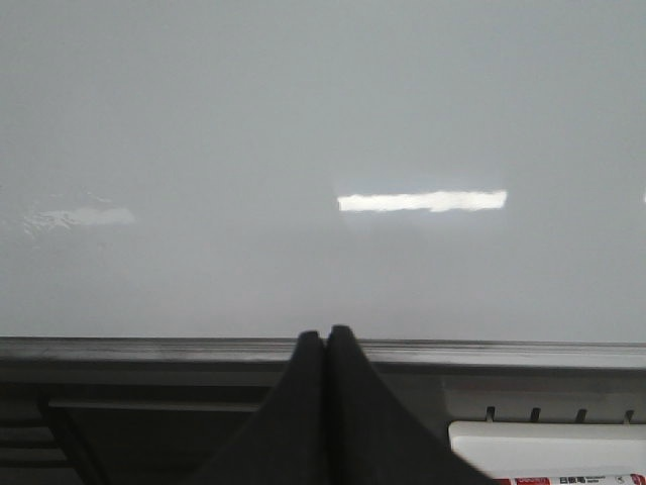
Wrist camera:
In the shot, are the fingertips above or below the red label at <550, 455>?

above

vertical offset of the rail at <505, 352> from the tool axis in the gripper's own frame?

down by 0.139 m

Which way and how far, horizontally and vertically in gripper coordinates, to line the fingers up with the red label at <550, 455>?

right by 0.205 m, down by 0.276 m

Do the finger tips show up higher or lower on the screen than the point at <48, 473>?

higher

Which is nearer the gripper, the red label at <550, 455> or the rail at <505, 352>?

the rail

